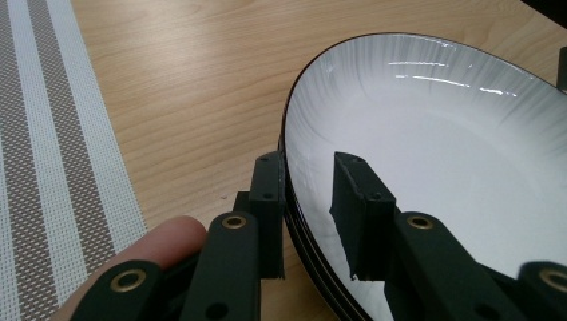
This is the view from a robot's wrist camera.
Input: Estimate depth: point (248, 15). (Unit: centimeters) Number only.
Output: 24.2
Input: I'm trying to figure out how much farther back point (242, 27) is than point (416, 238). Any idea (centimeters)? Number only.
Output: 16.7
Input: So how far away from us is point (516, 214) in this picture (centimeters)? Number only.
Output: 16.4
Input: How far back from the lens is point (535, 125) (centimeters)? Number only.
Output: 17.5
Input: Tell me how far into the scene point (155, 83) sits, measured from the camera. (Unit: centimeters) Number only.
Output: 18.2
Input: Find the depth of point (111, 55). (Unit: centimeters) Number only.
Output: 18.8
